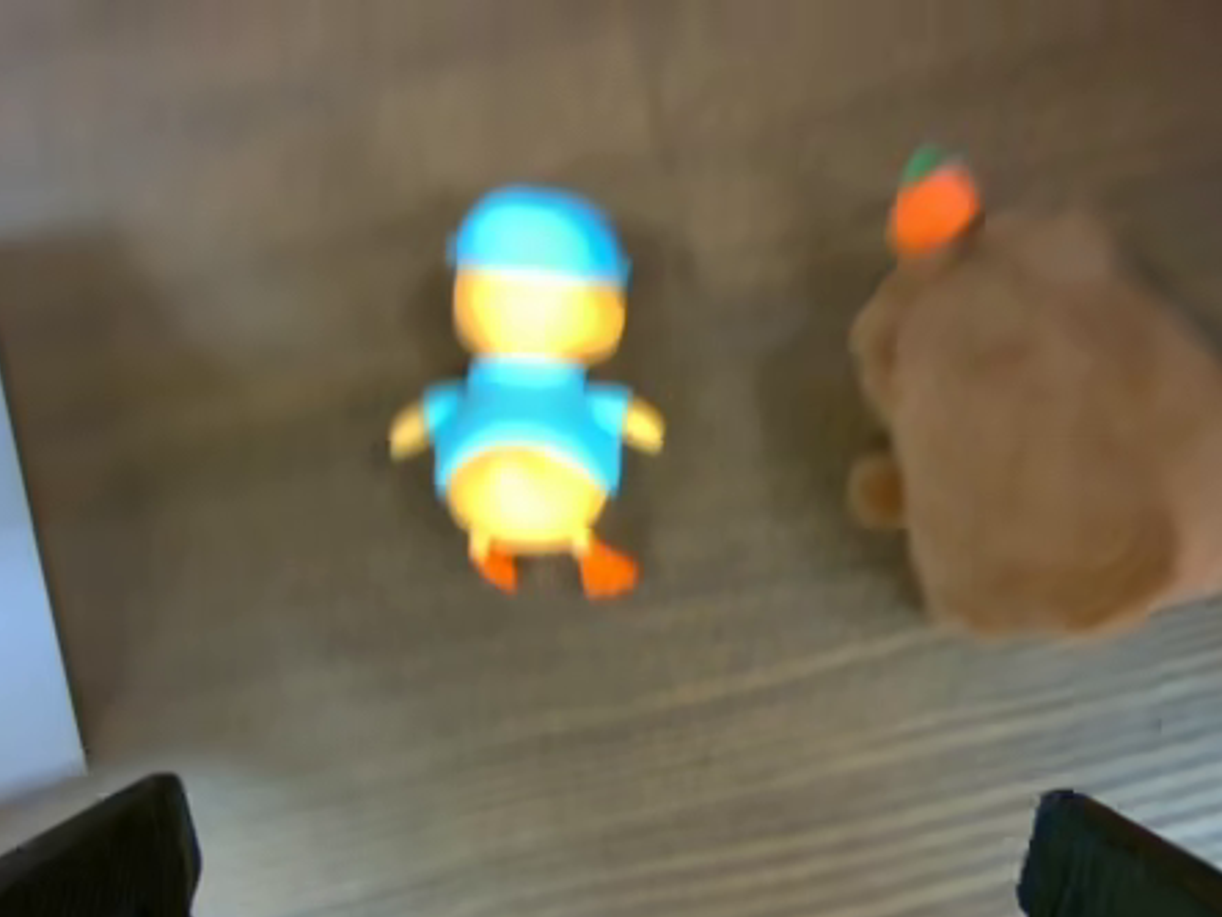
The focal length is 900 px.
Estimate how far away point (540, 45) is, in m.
0.30
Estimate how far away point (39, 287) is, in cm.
30.8
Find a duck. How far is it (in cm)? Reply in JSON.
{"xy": [529, 389], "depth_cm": 25.3}
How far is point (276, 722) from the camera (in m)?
0.29
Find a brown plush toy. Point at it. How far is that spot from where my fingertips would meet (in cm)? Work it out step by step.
Where the fingertips would meet: at (623, 821), depth: about 9.5 cm
Brown plush toy: at (1074, 425), depth: about 19.5 cm
Ahead = object depth - fingertip depth = 19.5 - 9.5 = 10.0 cm
Right of the fingertips: about 9.9 cm
Down from the fingertips: about -5.0 cm
Straight-line distance = sqrt(ahead^2 + right^2 + down^2) = sqrt(10.0^2 + 9.9^2 + (-5.0)^2) = 14.9 cm
